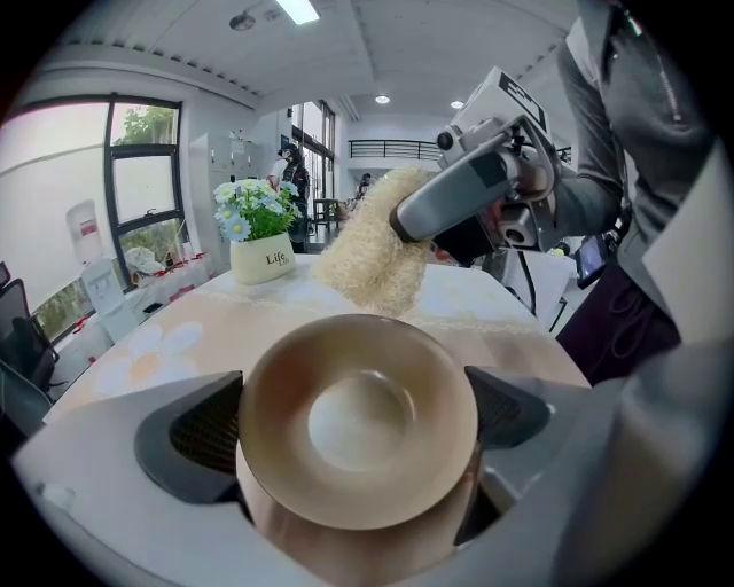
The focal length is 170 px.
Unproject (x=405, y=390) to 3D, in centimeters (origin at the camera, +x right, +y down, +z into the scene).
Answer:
(3.1, 7.1, 10.9)

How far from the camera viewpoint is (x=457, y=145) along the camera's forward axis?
127 millimetres

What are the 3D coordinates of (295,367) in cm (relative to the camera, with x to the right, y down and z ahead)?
(-4.3, 5.0, 10.3)

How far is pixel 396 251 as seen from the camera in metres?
0.108

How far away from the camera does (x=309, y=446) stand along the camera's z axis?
0.080 meters

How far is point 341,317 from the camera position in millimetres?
126

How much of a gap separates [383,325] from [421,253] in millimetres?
56

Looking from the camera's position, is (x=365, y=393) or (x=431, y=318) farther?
(x=431, y=318)

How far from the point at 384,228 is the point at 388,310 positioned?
0.054 m

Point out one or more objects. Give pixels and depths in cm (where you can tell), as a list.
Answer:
- worktop (172, 334)
- bowl (358, 385): 11.9 cm

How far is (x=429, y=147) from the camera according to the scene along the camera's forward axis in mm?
3355

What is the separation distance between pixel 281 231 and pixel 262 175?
2.531 meters

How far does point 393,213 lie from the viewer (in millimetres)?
107

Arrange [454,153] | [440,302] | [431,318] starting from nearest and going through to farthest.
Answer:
1. [454,153]
2. [431,318]
3. [440,302]

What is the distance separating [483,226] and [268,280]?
32.8cm

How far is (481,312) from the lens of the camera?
0.218 metres

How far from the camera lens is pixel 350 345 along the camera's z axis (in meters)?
0.122

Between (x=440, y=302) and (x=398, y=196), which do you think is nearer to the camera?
(x=398, y=196)
